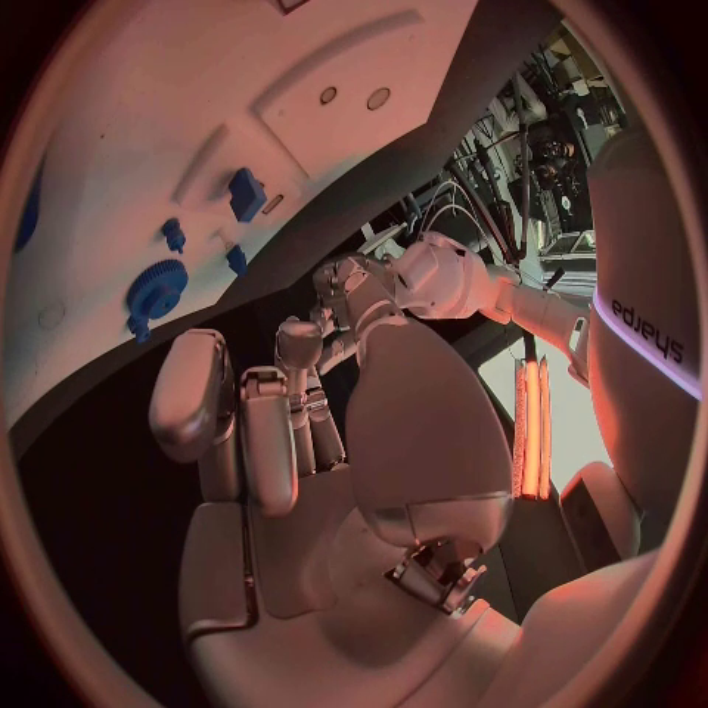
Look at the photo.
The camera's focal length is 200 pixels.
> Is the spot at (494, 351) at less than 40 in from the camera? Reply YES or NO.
NO
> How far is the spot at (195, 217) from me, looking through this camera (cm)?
about 11.2 cm
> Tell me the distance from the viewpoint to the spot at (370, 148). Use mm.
about 178 mm
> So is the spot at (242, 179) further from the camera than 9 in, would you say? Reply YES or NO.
NO
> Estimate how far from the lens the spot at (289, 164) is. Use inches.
about 5.3 in
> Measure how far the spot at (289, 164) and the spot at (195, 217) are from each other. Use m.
about 0.083 m
